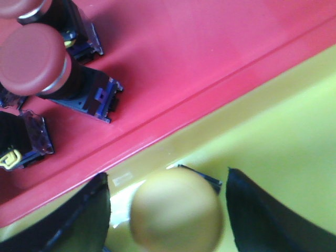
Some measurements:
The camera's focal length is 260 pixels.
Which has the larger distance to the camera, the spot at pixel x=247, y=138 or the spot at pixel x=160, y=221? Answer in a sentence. Between the spot at pixel x=247, y=138 and the spot at pixel x=160, y=221, the object deeper in the scene is the spot at pixel x=247, y=138.
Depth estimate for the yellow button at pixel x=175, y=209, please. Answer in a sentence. The distance between the lens and the yellow button at pixel x=175, y=209 is 10.2 centimeters.
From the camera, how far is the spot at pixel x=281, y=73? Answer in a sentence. The z-distance from the camera to the spot at pixel x=281, y=73 is 15.2 centimeters.
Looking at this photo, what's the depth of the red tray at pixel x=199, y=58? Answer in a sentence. The red tray at pixel x=199, y=58 lies at roughly 19.6 centimeters from the camera.
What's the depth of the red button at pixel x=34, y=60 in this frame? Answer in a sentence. In this image, the depth of the red button at pixel x=34, y=60 is roughly 12.9 centimeters.
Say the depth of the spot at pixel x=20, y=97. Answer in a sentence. Along the camera's viewing axis, the spot at pixel x=20, y=97 is 21.3 centimeters out.
